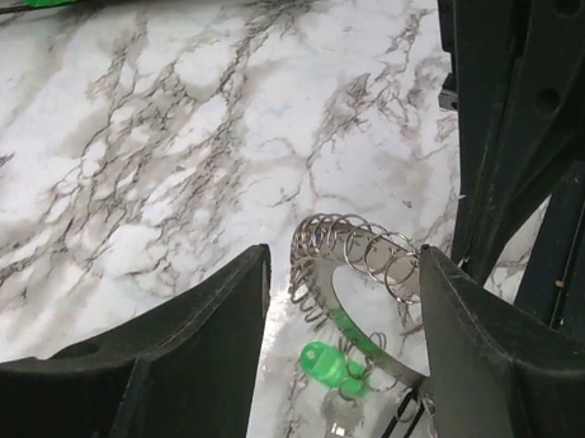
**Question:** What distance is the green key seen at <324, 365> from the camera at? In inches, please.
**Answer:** The distance between the lens and the green key seen at <324, 365> is 12.6 in.

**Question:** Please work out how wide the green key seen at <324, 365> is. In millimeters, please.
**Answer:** From the image, the width of the green key seen at <324, 365> is estimated at 23 mm.

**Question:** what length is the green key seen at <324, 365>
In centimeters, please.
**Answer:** At its longest, the green key seen at <324, 365> measures roughly 5.0 cm.

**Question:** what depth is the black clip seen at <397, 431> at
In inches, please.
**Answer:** Looking through the camera, the black clip seen at <397, 431> is about 12.2 in away.

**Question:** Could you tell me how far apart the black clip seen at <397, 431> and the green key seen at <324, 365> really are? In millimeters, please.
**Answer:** Measured point to point, the black clip seen at <397, 431> and the green key seen at <324, 365> are 61 mm apart.

